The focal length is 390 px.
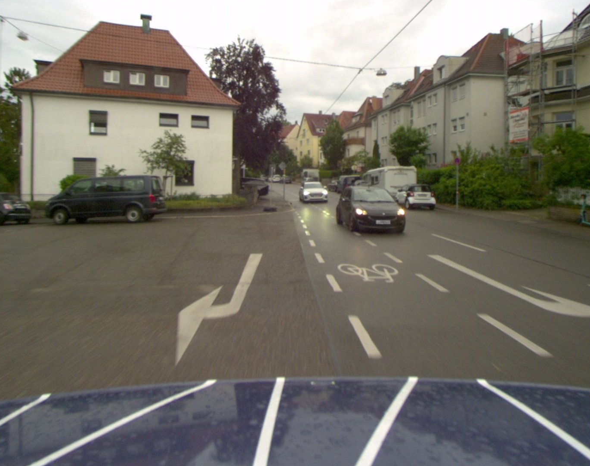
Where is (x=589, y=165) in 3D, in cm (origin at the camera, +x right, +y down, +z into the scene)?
(1096, -258, 1481)

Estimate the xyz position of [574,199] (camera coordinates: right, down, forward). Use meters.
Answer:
(11.31, -1.42, 16.30)

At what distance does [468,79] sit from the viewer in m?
31.8

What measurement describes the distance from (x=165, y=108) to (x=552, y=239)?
2070 cm

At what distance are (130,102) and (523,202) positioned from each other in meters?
23.0

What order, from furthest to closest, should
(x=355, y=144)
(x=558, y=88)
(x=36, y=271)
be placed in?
(x=355, y=144)
(x=558, y=88)
(x=36, y=271)

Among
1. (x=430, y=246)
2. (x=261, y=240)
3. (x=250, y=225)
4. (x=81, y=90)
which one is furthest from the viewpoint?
(x=81, y=90)

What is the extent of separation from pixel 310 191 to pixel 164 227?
57.9 feet

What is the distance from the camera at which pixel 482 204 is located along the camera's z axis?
2262 centimetres

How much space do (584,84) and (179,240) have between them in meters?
24.4

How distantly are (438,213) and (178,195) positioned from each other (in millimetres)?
15474

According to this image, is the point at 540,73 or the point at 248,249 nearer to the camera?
the point at 248,249

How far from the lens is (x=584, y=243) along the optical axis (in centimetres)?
1247

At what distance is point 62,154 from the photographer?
21.3m

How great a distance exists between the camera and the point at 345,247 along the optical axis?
10.2 meters

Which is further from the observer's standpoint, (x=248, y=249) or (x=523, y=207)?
(x=523, y=207)

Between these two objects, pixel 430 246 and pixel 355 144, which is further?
pixel 355 144

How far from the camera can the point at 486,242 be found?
11.6 meters

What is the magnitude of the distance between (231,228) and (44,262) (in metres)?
6.51

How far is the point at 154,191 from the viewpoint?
627 inches

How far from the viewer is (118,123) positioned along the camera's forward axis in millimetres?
22221

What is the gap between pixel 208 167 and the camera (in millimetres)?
24804

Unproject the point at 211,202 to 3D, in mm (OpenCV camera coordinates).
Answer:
(-4926, -1846, 22655)
